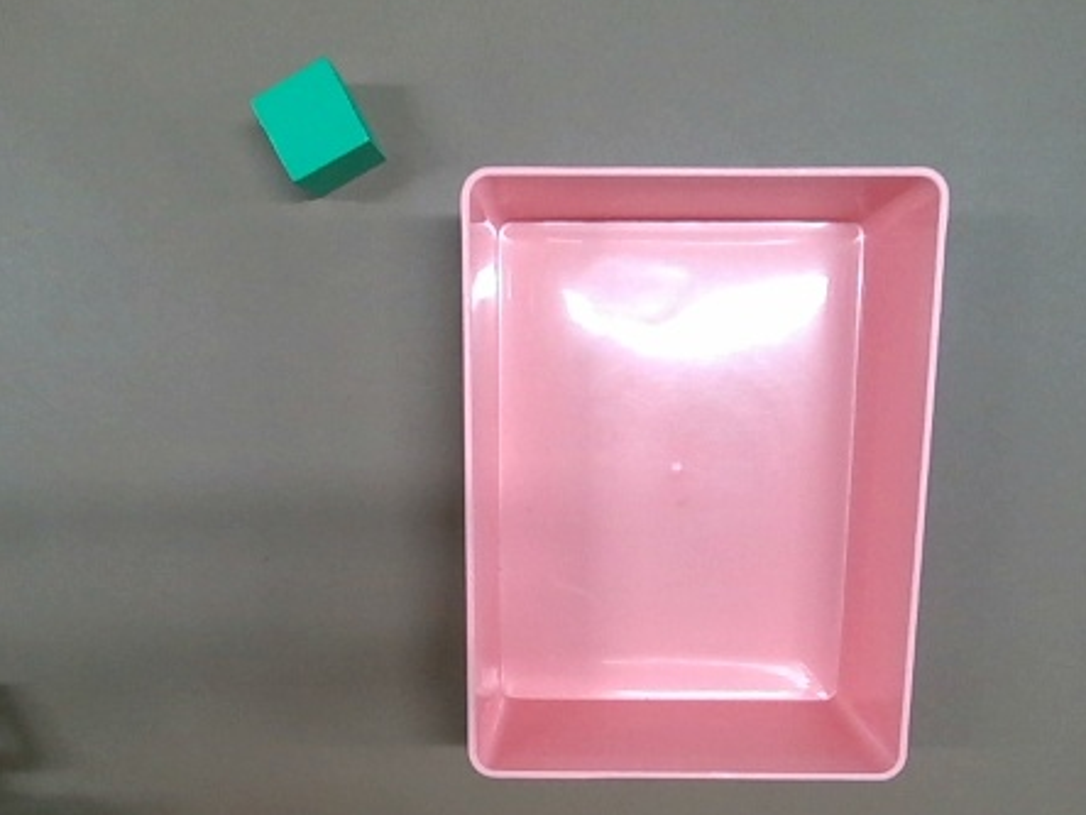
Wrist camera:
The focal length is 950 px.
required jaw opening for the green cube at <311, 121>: 4.9 centimetres
